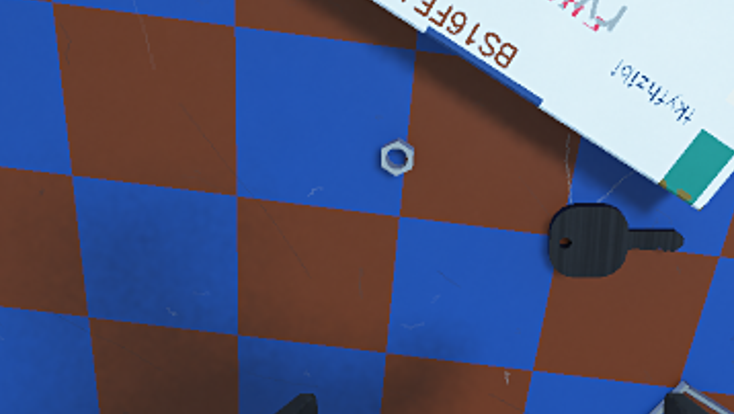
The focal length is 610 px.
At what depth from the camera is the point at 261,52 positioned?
191 millimetres

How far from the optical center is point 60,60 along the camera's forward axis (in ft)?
0.66

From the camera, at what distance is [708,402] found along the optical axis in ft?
0.67

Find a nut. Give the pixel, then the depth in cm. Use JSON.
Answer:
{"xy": [396, 167], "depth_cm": 19.3}

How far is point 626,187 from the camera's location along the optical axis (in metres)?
0.19

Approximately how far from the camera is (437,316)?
0.21 m

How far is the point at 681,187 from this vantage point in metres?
0.16

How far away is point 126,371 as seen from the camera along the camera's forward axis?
0.794 ft
